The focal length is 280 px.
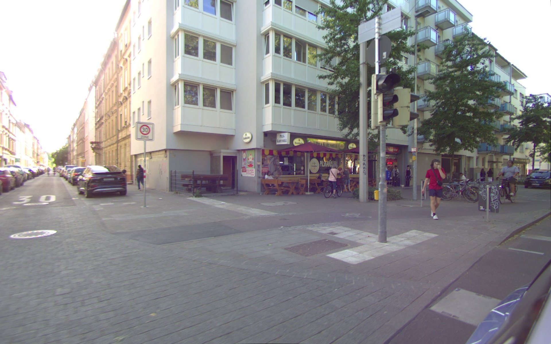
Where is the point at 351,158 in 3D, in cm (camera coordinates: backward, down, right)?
(-2488, -81, 699)

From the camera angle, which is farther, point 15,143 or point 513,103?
point 15,143

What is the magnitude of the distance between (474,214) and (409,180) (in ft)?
52.5

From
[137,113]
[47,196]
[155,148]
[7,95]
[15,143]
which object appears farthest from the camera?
[15,143]

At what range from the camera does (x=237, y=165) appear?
17676mm

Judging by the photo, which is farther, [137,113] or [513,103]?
[513,103]

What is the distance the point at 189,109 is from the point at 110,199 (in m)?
6.11

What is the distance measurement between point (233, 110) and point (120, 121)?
17997mm

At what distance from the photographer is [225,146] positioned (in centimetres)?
1860

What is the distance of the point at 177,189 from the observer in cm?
1563

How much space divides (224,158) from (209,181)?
6.84ft

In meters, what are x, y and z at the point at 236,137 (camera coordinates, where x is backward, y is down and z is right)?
(-17.61, -1.86, -2.18)

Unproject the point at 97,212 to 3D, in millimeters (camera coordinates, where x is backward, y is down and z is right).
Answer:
(-9209, 1362, -5644)

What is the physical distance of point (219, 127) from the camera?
17031 millimetres

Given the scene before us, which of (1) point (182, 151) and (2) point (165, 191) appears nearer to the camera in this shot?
(2) point (165, 191)

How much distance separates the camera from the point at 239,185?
17.7m

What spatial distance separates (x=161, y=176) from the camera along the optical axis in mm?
17848

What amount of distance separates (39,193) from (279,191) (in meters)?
13.1

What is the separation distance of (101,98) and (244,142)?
32956 millimetres

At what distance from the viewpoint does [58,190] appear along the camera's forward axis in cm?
1824

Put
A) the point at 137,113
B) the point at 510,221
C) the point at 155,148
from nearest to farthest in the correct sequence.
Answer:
the point at 510,221
the point at 155,148
the point at 137,113

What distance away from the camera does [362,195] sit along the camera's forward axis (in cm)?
1270

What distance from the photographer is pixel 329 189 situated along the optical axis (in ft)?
47.6
